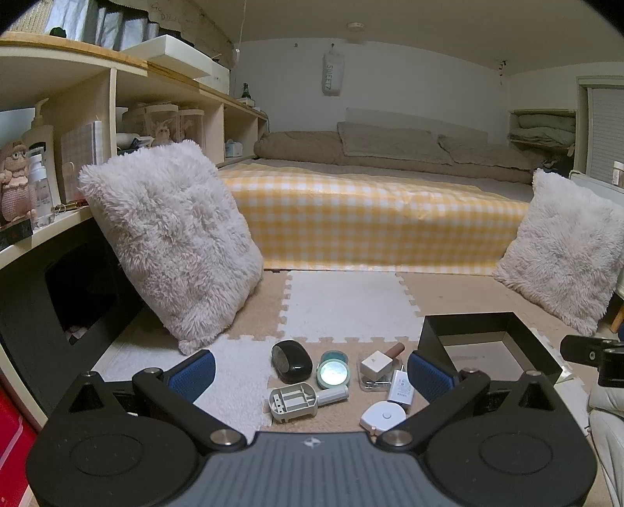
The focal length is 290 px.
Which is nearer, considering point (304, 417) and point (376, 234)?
point (304, 417)

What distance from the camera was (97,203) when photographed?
33.1 cm

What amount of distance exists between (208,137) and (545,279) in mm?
1195

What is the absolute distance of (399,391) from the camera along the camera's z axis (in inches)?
14.27

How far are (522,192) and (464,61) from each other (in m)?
1.143

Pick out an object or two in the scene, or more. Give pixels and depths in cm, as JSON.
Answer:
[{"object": "round teal tin", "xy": [332, 369], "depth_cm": 41.6}, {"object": "white tape measure", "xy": [384, 415], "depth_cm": 33.9}, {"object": "black oval case", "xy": [292, 361], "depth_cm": 42.1}, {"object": "white charger plug", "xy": [399, 388], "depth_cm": 36.4}, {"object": "fluffy white cushion", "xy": [171, 242], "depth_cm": 42.1}]

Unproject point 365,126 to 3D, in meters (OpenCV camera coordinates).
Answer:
(0.372, -1.086, 1.765)

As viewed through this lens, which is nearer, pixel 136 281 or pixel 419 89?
pixel 136 281

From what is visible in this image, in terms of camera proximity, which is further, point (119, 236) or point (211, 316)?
point (211, 316)

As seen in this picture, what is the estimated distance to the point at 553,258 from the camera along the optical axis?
53.9cm

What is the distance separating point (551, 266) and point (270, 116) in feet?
6.352

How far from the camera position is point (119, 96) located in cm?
48.9

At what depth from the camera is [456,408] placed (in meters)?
0.070

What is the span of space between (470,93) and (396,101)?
2.150ft

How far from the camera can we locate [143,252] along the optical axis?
1.267 ft

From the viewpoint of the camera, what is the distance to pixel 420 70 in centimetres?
161.4

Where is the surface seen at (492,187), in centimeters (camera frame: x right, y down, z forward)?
(113.2, -60.7, 148.7)

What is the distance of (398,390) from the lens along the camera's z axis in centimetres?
36.3
